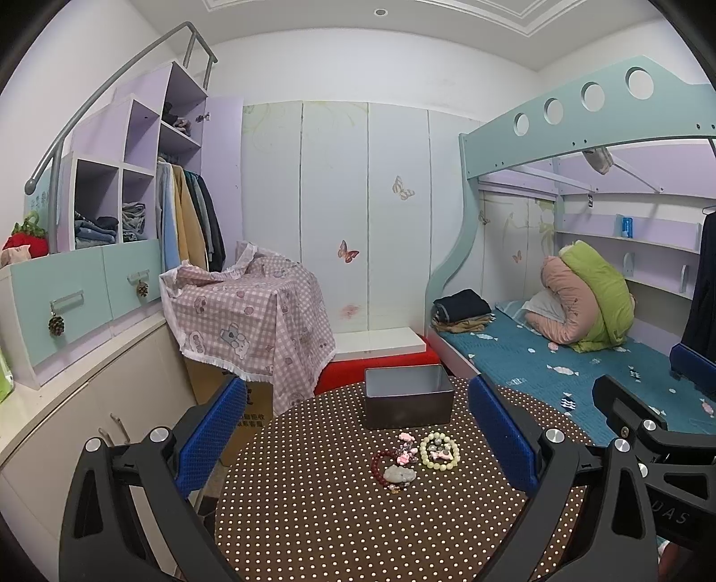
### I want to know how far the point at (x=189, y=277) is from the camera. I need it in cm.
93.4 cm

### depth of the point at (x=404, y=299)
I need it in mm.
1764 mm

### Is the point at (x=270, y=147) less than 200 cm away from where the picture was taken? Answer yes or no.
Yes

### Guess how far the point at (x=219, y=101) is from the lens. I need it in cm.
120.3 cm

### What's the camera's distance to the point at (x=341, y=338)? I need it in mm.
1655 mm

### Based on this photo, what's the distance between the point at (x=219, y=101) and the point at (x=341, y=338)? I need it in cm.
168.3 cm

